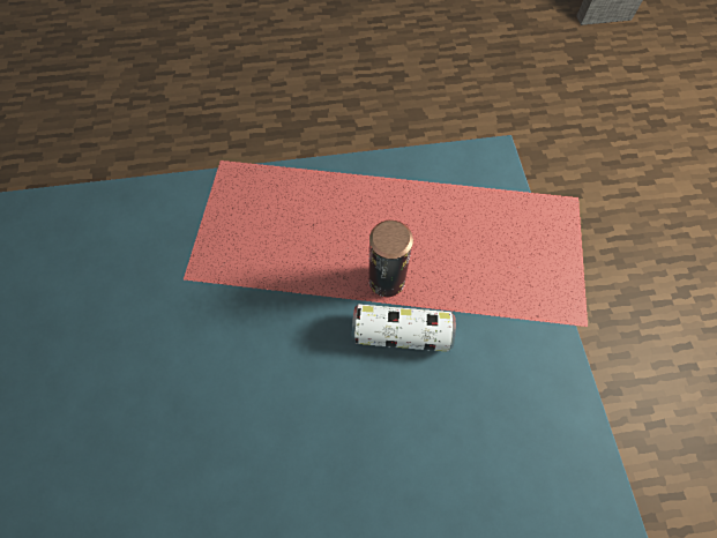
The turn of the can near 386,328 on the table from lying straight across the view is 6 degrees.
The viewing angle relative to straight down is 25 degrees.
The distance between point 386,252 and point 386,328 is 0.11 metres.
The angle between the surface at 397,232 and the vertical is 90 degrees.
